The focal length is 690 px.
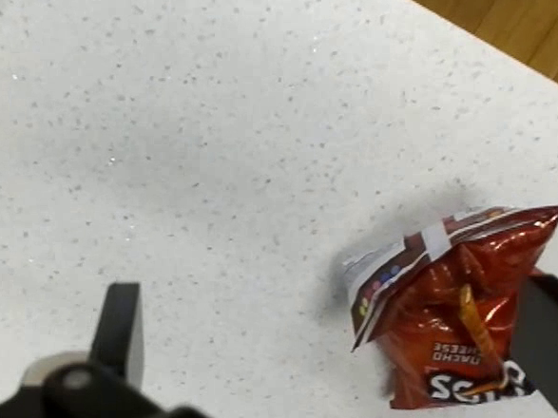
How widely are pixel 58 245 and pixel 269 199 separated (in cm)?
12.2

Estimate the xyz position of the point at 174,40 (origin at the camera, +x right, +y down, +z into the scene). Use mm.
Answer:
(-54, -86, 351)

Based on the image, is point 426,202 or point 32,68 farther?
point 426,202

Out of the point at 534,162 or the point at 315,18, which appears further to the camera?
the point at 534,162

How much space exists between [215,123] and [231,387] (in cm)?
17.0

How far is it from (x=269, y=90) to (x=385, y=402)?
21.7 centimetres

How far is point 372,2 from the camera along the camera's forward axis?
35.8cm

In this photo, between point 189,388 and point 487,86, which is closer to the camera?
point 487,86

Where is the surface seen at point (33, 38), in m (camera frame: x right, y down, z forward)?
(-0.124, -0.086, 0.341)

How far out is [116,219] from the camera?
38.2cm

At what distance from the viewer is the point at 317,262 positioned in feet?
1.338

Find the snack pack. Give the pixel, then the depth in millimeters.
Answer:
(439,325), 375 millimeters

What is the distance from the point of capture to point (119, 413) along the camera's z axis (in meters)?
0.099

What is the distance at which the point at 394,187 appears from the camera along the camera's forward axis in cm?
39.7

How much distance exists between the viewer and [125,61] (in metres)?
0.351

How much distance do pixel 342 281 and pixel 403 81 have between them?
0.394 feet

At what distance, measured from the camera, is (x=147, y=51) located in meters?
0.351

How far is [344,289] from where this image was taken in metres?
0.418
